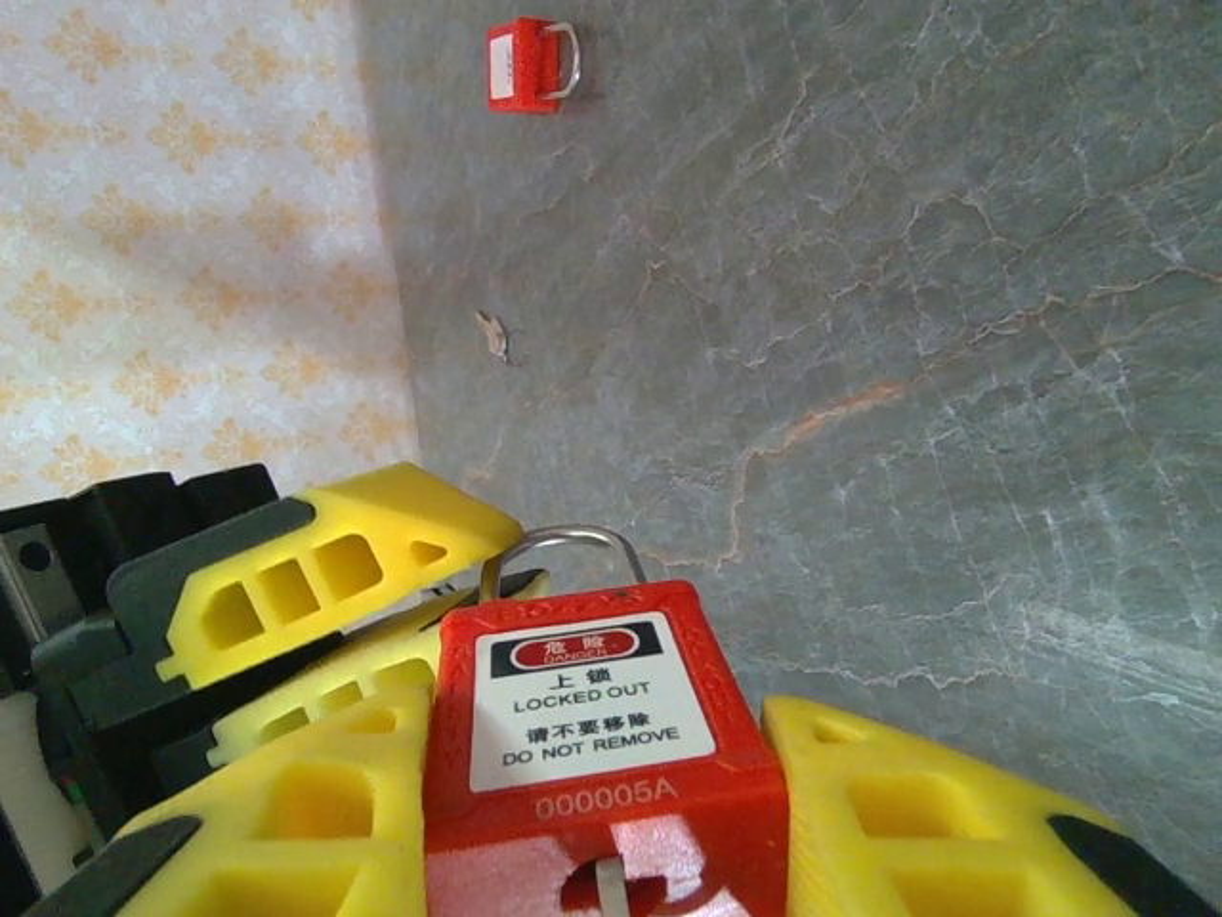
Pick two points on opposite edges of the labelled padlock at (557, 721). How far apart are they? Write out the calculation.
Physical span: about 3.5 cm
Endpoints: (432, 721), (753, 721)
Span in the image = 753 - 432 = 321 px
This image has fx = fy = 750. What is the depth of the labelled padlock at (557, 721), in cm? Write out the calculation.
Distance = focal length * physical span / span in the image = 750 * 3.5 / 321 = 8.2 cm
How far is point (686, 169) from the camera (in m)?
0.281
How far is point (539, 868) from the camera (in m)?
0.072
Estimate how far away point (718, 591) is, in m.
0.308
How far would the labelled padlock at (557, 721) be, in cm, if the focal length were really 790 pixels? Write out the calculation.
Distance = focal length * physical span / span in the image = 790 * 3.5 / 321 = 8.6 cm
